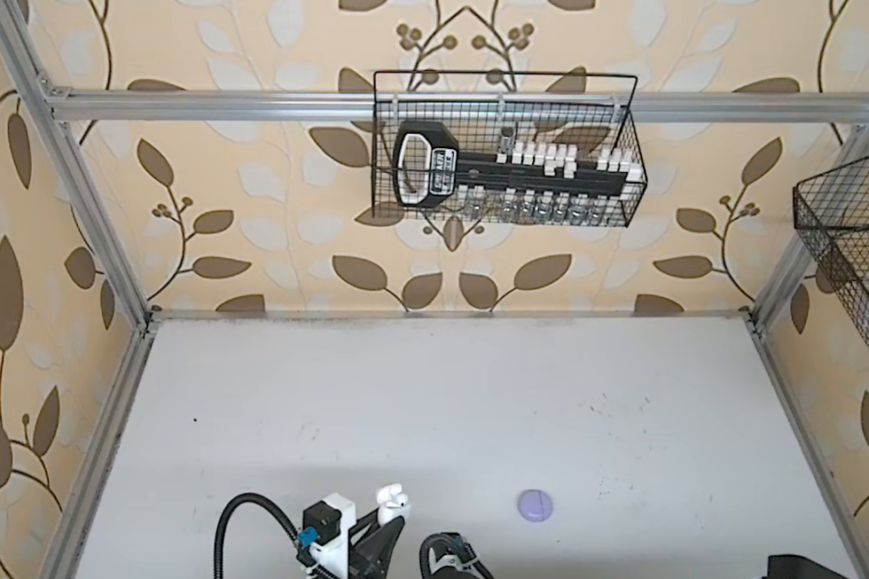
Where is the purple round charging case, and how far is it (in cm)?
(536, 505), 96.4 cm
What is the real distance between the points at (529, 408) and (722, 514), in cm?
32.6
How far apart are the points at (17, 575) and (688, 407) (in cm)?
104.9
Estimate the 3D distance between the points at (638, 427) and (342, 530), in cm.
61.5
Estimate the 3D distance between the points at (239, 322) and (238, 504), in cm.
60.8
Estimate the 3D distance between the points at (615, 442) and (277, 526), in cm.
62.1
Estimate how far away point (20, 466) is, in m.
0.923
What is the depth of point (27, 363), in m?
0.937
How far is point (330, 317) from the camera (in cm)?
122.5
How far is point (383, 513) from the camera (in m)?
0.733
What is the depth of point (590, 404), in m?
1.096
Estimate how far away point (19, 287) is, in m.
0.916
